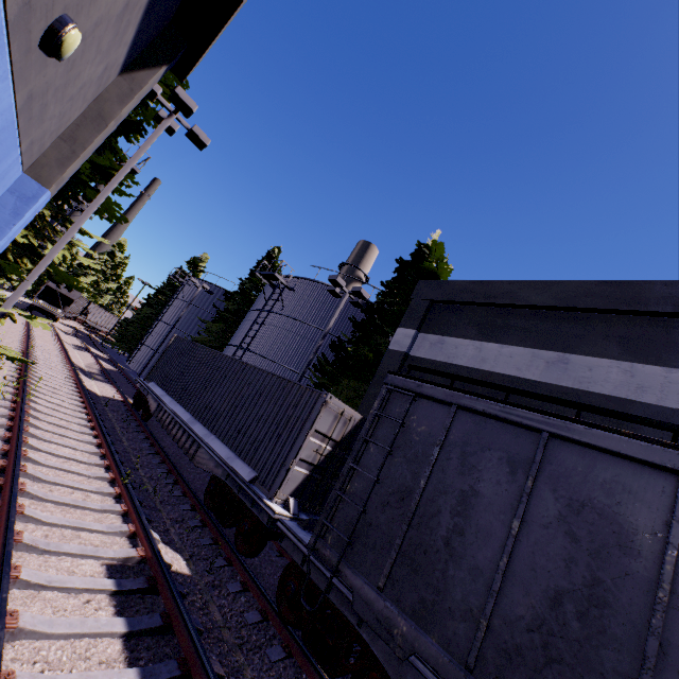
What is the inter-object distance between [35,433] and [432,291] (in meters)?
13.3

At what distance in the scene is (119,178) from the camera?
10.1 metres

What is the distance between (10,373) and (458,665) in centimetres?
1524

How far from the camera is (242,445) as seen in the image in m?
9.07

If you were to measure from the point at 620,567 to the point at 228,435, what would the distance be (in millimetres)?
8668

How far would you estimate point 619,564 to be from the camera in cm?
355

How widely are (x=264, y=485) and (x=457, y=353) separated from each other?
783cm

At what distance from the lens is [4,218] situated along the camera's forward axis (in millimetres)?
6695

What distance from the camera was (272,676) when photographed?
4.93 m

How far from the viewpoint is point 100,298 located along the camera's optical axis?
70.4 metres

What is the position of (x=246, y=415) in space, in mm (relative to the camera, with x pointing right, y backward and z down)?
(-2645, -9672, 2161)

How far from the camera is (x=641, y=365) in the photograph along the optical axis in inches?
340

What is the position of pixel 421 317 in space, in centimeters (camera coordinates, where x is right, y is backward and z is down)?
(332, -1371, -88)

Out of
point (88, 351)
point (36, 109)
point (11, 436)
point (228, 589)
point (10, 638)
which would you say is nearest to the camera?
point (10, 638)

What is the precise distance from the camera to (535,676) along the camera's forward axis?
3.50m

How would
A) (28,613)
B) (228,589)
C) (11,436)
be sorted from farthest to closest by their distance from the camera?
1. (11,436)
2. (228,589)
3. (28,613)

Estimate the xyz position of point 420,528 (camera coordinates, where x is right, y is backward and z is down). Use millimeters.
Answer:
(1174, -4910, 2739)

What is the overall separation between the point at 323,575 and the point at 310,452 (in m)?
2.68

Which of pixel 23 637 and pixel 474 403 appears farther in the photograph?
pixel 474 403

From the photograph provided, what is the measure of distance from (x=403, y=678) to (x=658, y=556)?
3.29m

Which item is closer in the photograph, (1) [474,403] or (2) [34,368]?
(1) [474,403]

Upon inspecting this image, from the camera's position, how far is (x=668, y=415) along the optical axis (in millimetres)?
7824

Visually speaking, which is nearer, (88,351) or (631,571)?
(631,571)
